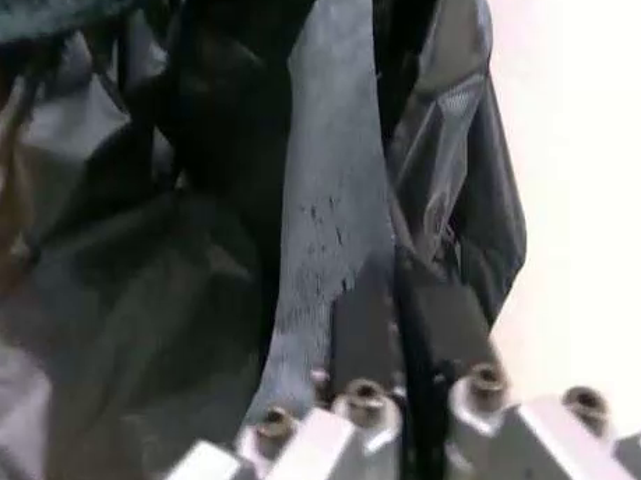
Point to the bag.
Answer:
[250, 214]

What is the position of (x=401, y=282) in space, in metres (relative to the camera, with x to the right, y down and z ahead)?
(0.022, 0.009, 0.123)

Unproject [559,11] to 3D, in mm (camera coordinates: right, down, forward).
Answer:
(162, -116, 304)

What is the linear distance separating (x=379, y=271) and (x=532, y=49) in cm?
24.3

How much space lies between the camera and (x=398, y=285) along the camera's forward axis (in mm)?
125

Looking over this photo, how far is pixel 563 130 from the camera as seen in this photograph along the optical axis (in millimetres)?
311

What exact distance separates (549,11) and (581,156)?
0.255ft

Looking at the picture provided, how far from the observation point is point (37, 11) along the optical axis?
0.171 m

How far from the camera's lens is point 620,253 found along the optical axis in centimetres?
31.4

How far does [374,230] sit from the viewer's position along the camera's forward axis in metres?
0.136

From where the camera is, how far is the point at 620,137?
30.8 cm

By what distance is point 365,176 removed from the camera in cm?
13.7

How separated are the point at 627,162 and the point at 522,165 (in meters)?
0.073

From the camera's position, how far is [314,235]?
0.475 ft

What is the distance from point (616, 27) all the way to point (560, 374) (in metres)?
0.186
